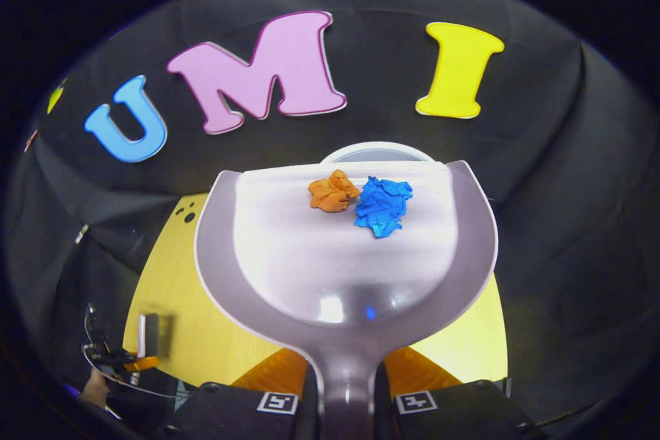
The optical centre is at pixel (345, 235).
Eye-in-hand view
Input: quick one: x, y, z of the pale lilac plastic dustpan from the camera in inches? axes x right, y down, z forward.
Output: -0.1, 1.7, 5.8
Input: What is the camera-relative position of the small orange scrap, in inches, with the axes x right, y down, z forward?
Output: -0.4, -1.4, 6.5
